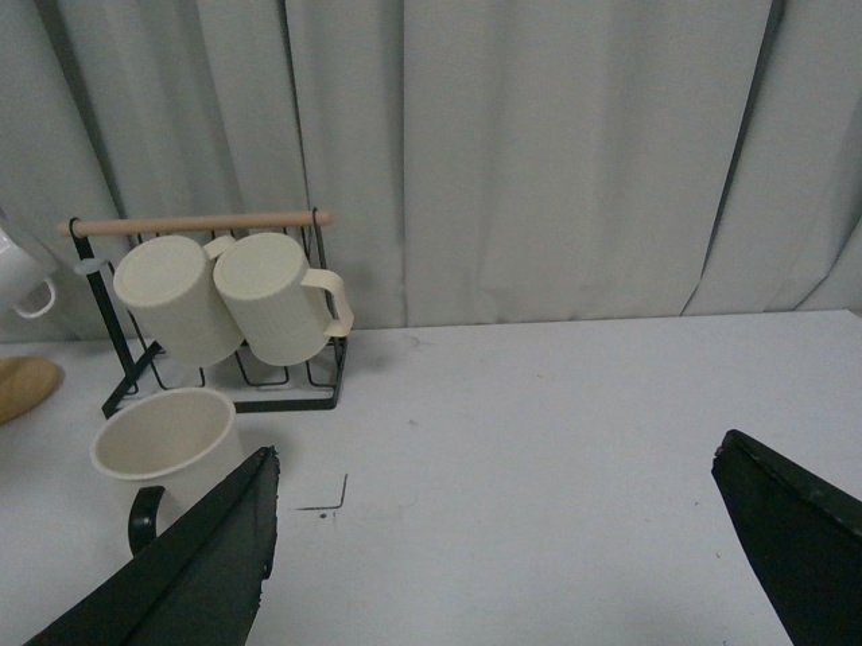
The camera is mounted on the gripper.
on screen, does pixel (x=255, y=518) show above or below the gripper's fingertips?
Below
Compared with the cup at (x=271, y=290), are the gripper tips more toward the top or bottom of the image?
Bottom
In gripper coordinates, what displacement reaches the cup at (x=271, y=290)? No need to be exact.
Left by 13 cm; down by 11 cm; forward by 30 cm
